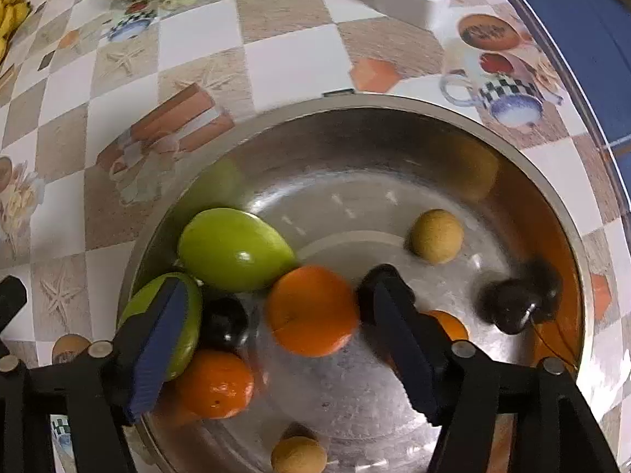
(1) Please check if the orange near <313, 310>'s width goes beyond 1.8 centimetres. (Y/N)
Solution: Y.
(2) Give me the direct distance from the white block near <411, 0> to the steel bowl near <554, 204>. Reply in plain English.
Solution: Roughly 15.6 centimetres in a straight line.
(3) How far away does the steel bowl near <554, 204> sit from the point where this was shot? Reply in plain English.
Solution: It's about 12.1 centimetres away.
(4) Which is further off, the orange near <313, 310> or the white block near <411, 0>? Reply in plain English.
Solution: The white block.
